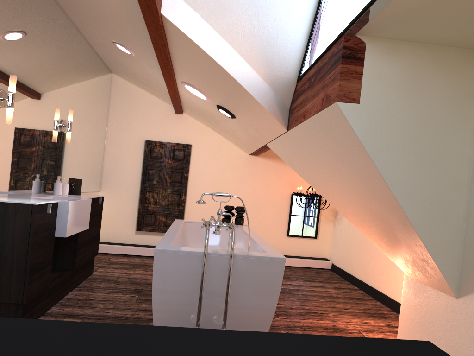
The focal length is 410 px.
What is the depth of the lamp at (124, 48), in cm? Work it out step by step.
Opposite edges: (112, 41), (133, 55)
Actual size ≈ 23.8 cm
Size in pixels = √((133 − 112)² + (55 − 41)²) = 25 px
Distance = focal length × actual size / size in pixels = 410 × 23.8 / 25 = 390.3 cm
